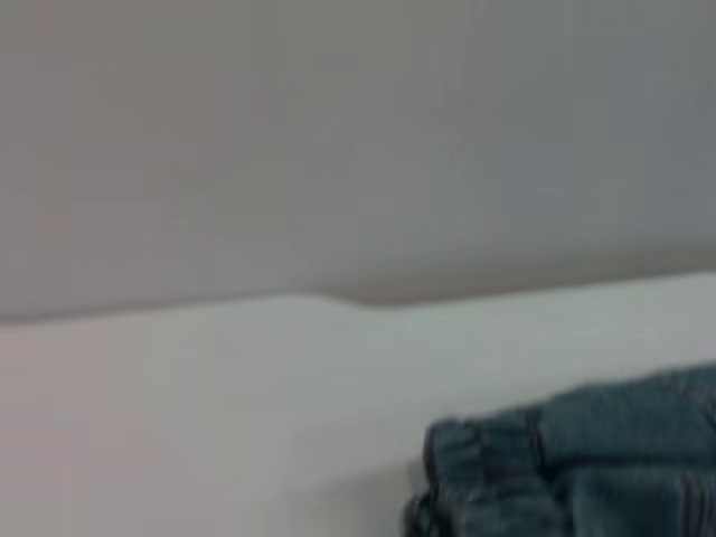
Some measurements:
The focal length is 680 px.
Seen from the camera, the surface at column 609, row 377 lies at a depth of 0.347 metres.
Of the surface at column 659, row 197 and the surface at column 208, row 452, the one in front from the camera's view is the surface at column 208, row 452.
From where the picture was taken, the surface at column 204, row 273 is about 0.379 metres away.
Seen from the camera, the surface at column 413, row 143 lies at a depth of 0.359 metres.
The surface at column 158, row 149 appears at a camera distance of 0.332 metres.
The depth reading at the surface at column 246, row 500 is 0.278 metres.
